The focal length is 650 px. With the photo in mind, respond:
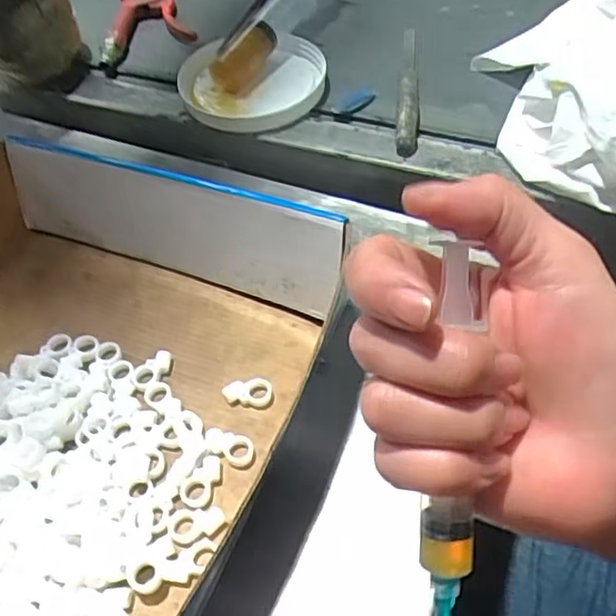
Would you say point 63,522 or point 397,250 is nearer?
point 397,250

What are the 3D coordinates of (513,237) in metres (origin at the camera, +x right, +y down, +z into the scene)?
(0.061, -0.021, 0.193)

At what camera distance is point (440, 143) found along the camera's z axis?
21.06 inches

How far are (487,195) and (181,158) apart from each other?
1.476 ft

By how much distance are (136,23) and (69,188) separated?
0.291 metres

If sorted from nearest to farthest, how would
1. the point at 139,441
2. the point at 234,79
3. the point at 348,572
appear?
the point at 348,572, the point at 139,441, the point at 234,79

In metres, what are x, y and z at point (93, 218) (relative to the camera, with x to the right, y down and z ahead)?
(-0.161, -0.067, 0.488)

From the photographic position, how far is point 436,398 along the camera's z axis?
0.179m

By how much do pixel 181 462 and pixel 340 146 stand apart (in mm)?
289

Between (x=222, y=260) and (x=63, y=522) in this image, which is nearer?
(x=63, y=522)

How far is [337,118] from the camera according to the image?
564 mm

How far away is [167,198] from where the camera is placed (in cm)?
45.0

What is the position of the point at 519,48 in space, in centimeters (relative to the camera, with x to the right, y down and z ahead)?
(18.2, -22.4, 56.0)

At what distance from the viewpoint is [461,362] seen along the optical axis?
0.173 meters

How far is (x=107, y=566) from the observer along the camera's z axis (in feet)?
1.123

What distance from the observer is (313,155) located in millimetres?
544

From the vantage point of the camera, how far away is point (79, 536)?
35.0cm

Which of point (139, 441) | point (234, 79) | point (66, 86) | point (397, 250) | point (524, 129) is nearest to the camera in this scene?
point (397, 250)

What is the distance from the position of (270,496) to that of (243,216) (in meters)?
0.179

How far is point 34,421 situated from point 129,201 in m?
0.166

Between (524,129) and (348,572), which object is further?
(524,129)

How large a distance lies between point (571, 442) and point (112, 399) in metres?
0.302

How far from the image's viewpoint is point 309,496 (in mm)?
391
